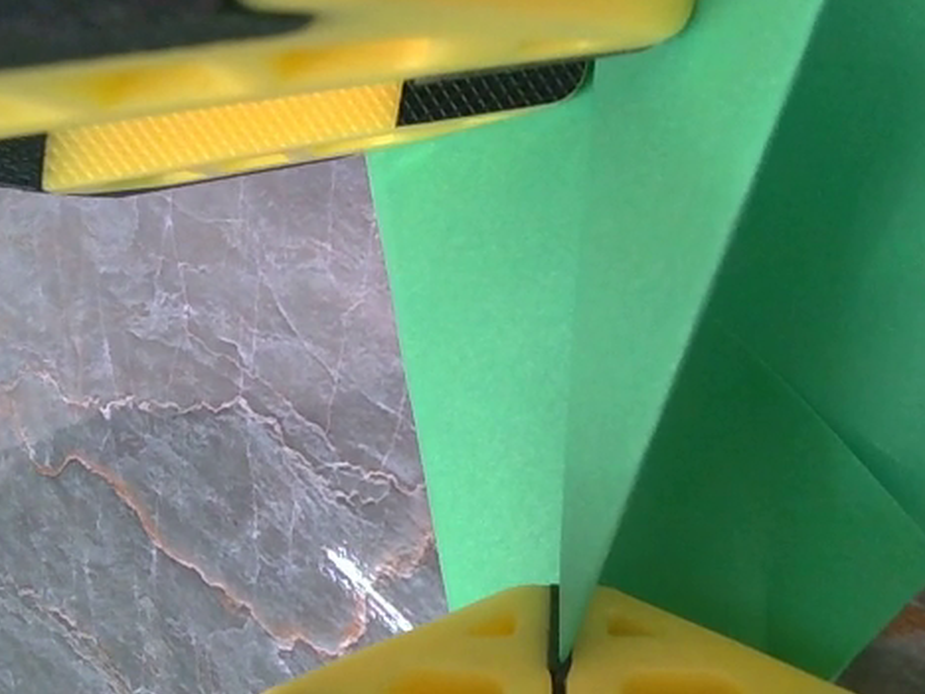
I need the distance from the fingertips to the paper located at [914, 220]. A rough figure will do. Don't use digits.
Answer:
six centimetres
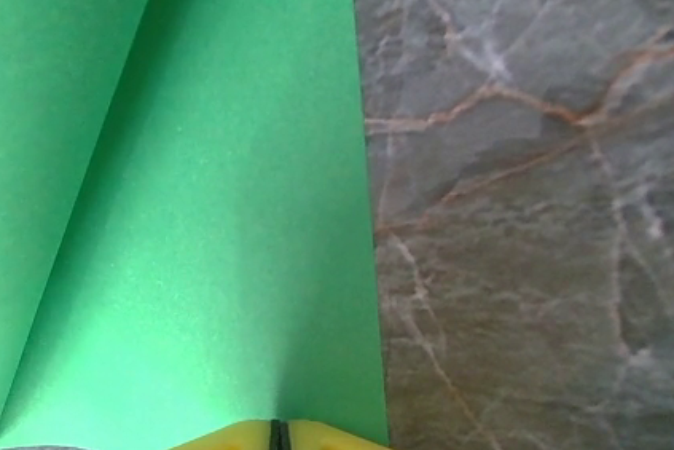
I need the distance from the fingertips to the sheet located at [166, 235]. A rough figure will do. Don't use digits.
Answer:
four centimetres
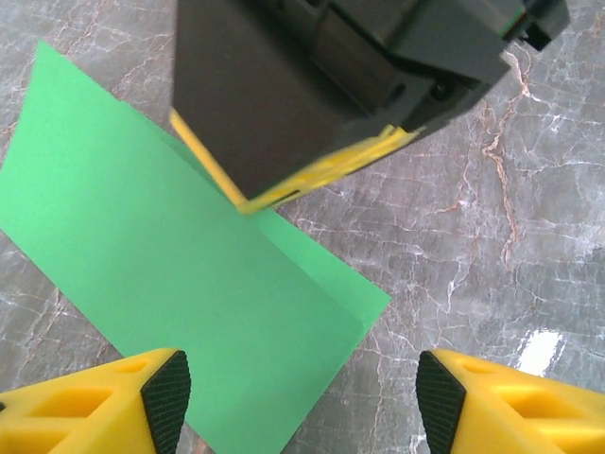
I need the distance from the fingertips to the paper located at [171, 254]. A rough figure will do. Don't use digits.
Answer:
ten centimetres
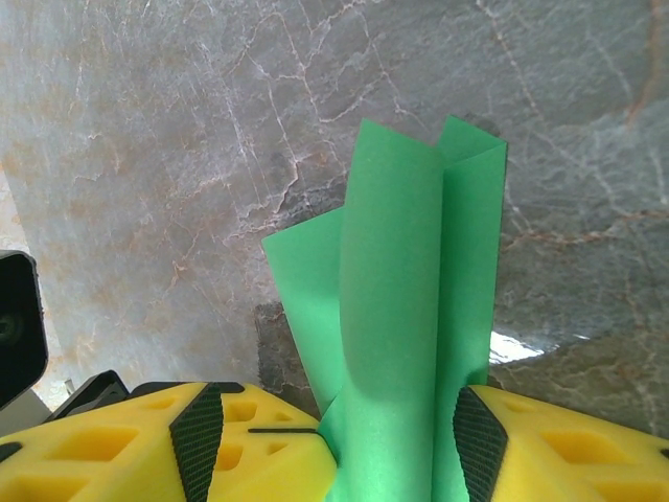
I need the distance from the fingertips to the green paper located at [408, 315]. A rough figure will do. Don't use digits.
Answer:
three centimetres
